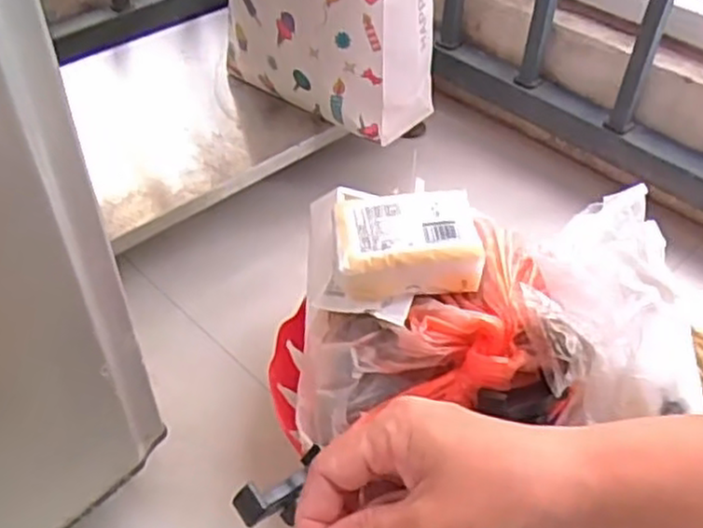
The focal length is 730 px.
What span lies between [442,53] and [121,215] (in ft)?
1.541

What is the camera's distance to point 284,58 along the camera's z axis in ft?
2.674

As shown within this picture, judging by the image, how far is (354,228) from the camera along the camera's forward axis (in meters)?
0.580

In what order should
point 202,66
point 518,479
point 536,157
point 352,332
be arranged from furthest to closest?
point 202,66 → point 536,157 → point 352,332 → point 518,479

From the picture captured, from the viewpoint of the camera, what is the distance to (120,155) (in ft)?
3.966

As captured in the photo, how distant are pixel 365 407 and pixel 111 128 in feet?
2.643

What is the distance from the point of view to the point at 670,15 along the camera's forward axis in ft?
2.631

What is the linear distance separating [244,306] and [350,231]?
24.4cm

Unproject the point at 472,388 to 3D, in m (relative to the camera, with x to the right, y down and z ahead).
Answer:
(0.090, 0.092, 0.544)

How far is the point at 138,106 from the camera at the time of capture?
1.157 m

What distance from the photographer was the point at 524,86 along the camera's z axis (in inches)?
36.05

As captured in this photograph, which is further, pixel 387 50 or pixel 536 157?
pixel 536 157

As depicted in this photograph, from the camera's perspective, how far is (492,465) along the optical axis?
268 millimetres

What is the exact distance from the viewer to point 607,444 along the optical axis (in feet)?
0.871

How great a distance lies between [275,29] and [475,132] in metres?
0.322

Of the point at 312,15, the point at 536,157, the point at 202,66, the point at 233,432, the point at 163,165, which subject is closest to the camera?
the point at 233,432

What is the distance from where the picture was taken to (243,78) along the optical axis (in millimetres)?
931

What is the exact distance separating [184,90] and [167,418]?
63.3cm

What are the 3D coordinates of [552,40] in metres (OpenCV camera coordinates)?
(0.246, -0.273, 0.897)

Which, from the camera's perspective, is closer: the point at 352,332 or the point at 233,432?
the point at 352,332

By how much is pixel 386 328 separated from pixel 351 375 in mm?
48

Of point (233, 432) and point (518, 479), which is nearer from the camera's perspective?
point (518, 479)

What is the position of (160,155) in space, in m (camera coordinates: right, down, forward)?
(-0.316, -0.180, 1.216)
